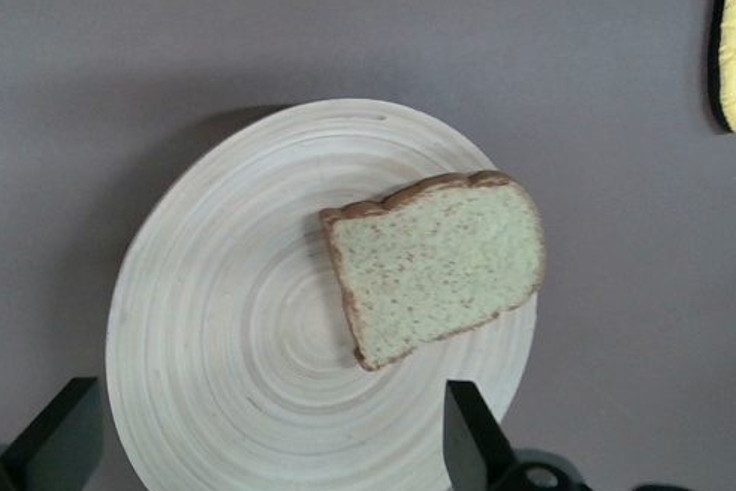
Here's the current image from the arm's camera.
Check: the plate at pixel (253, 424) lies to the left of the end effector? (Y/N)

Y.

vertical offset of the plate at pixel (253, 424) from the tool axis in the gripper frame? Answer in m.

It's 0.107 meters down.

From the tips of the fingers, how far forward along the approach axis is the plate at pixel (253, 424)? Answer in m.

It's 0.208 meters.

